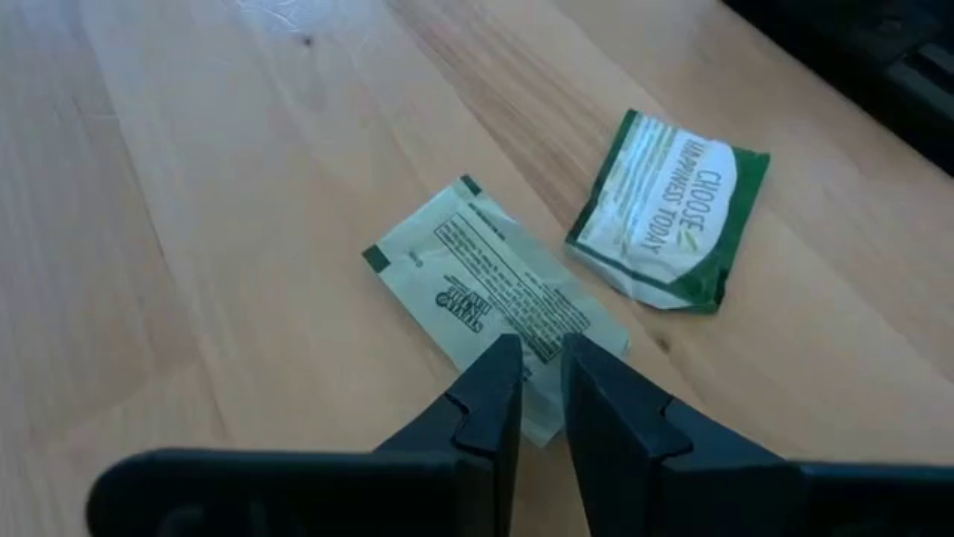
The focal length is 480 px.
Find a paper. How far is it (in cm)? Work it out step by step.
Position in the image: (471, 275)
Edges: (447, 354), (549, 254)
Apparent size = sqrt((549 - 447)^2 + (354 - 254)^2) = 143 px
Actual size ≈ 3.6 cm
Depth = focal length * actual size / apparent size = 480 * 3.6 / 143 = 12.1 cm
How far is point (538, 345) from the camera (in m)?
0.113
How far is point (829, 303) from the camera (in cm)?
11.4
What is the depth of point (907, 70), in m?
0.132
